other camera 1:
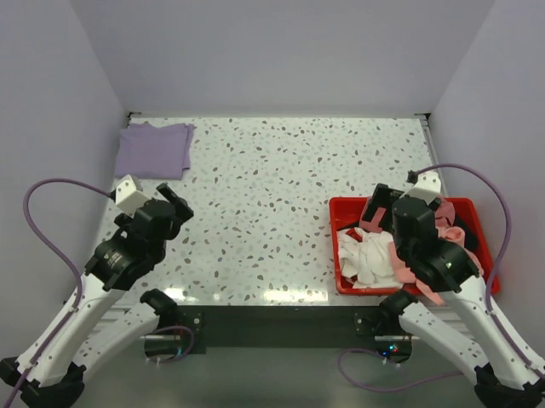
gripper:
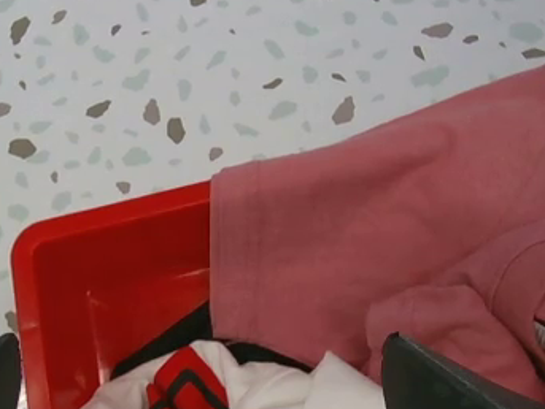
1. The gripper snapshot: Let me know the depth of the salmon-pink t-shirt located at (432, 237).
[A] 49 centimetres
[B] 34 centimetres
B
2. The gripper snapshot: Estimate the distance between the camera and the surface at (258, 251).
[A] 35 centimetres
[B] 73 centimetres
A
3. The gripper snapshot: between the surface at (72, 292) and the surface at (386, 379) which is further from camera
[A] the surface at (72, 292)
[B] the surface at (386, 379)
A
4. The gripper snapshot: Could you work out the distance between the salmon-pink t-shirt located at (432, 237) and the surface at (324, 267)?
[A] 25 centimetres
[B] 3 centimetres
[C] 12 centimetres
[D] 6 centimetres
D
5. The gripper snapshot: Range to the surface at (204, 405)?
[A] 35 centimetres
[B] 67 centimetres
A
